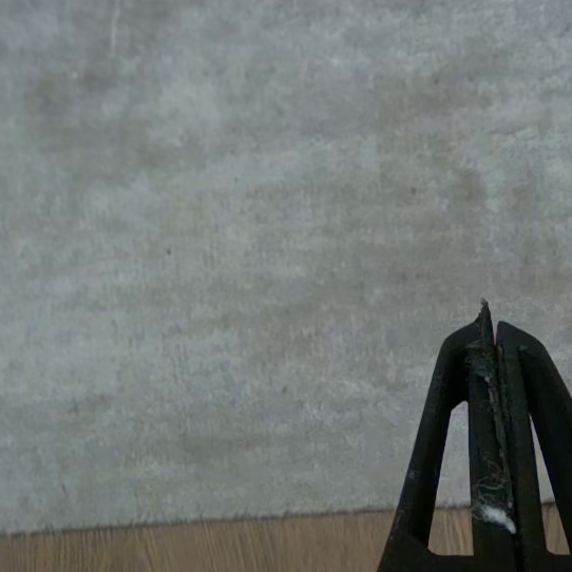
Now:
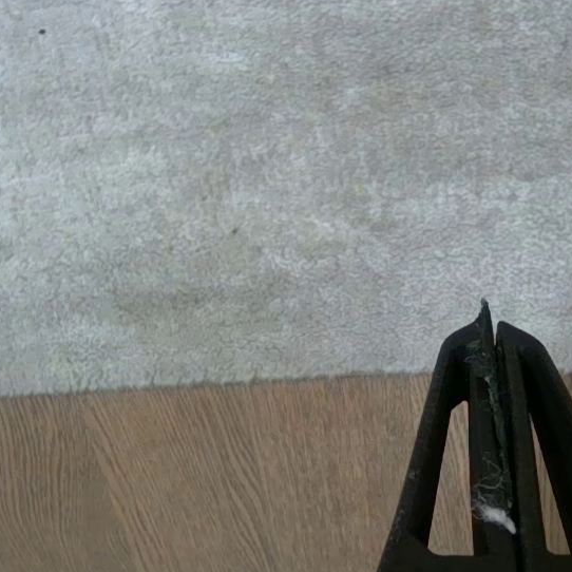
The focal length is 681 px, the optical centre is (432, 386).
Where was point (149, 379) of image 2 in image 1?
[199, 512]
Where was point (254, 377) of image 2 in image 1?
[287, 511]
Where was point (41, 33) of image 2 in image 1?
[167, 252]
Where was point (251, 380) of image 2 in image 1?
[284, 514]
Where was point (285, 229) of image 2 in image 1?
[322, 388]
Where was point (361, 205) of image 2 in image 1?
[381, 370]
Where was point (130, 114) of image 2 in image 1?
[219, 305]
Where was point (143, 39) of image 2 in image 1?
[236, 257]
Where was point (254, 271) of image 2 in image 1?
[296, 421]
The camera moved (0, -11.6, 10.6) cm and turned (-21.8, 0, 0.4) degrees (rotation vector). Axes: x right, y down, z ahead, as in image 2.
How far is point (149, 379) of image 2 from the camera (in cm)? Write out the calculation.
Match in image 1: (199, 512)
Lens distortion: small
Corrected for the turn = (199, 512) rotated by (21.8, 0, -0.4) degrees = (198, 251)
Parallax in y = 251 - 379 = -128 px
Pixels from centre = 251 - 386 = -135 px
Depth = (focal length * move down - pixels from centre * move ahead) / parallax = (681 * (-11.6) - (-135) * 10.6) / (-128) = (-7899.6 - (-1431)) / (-128) = -6468.6 / (-128) = 50.5 cm
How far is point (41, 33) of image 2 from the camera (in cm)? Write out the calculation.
Match in image 1: (167, 252)
Lens distortion: too large to triangulate
Estimated depth: about 40.1 cm
